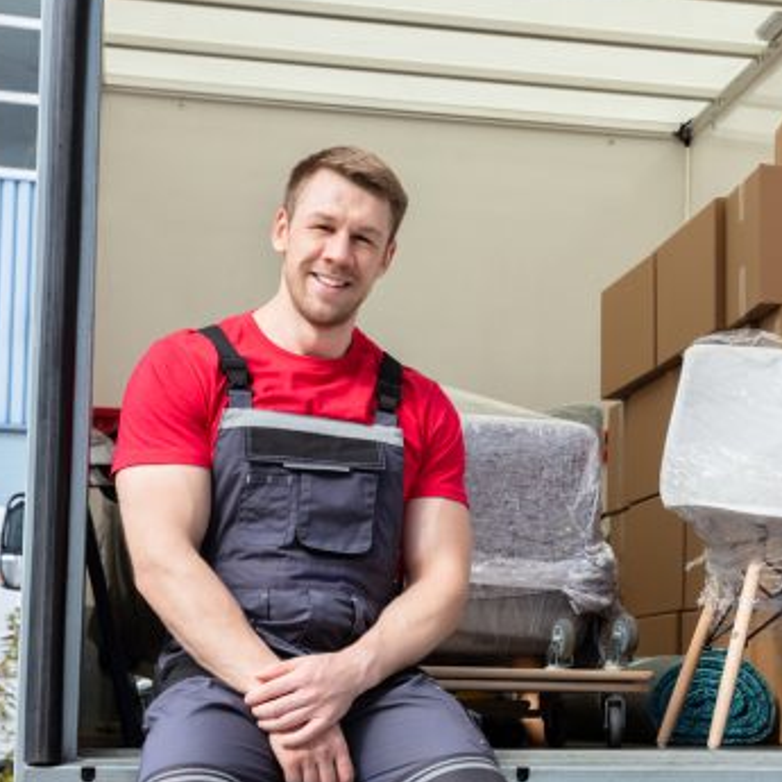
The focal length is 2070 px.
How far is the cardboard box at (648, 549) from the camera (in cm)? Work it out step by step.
Edge pixels: (642, 500), (662, 614)
Actual span ≈ 33.6 cm
Span in pixels = √((662 − 642)² + (614 − 500)²) = 116 px
Depth = focal length × actual span ÷ span in pixels = 2070 × 33.6 ÷ 116 = 599.6 cm
